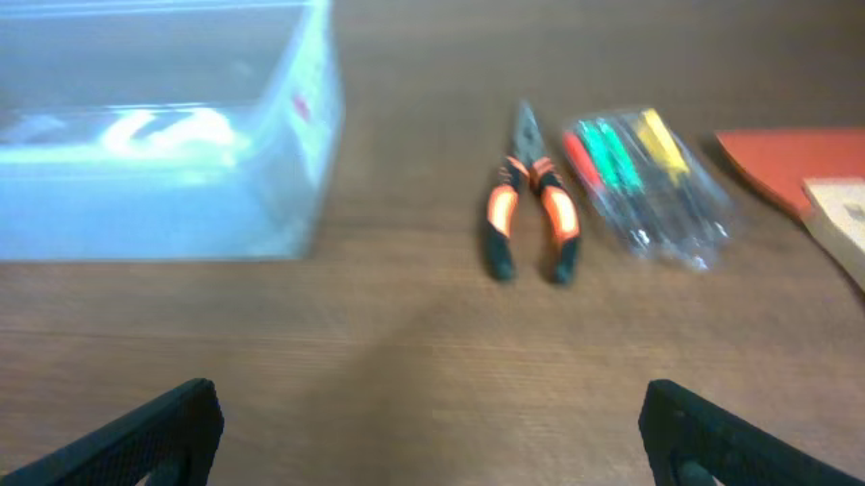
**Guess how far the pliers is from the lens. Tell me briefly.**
About 0.305 m.

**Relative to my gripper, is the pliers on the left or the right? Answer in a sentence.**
The answer is right.

